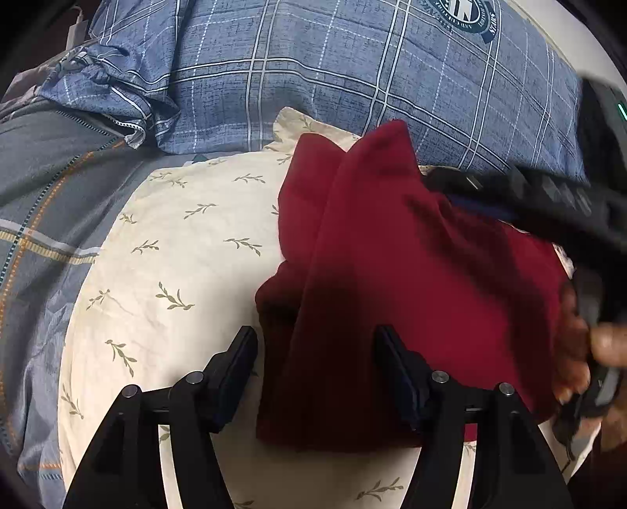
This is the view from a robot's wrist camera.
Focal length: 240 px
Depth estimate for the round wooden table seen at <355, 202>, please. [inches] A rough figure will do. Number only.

can't see any round wooden table

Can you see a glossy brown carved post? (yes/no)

no

I need to know: is point <453, 364> over 2in from the camera? (yes/no)

yes

At which pixel can you see the cream pillow, and how far away, in inches?

<176, 255>, 5in

